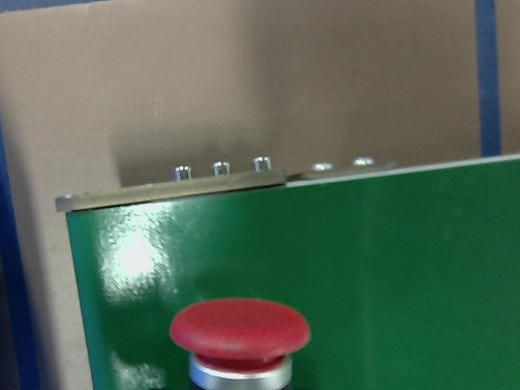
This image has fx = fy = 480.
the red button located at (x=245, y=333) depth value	0.125 m
